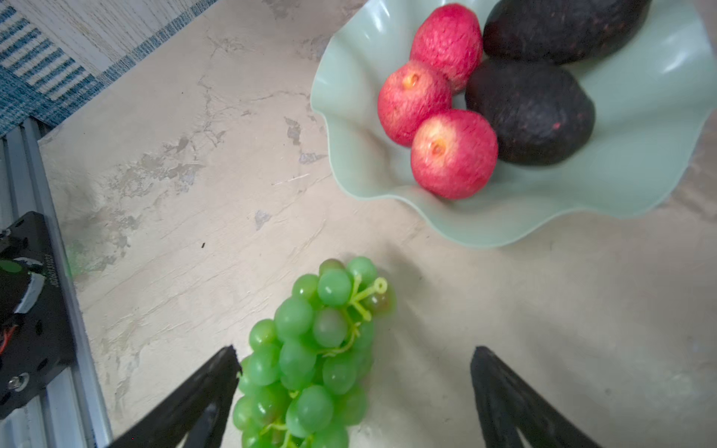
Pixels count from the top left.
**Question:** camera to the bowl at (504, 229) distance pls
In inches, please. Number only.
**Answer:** 5.2

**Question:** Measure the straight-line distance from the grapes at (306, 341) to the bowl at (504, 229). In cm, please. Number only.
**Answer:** 11.5

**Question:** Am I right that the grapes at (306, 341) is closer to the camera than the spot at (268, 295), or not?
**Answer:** yes

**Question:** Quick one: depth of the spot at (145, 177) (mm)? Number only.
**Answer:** 285

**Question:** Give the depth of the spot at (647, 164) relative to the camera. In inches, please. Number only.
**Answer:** 5.0

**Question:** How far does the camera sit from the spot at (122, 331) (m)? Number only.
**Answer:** 0.217

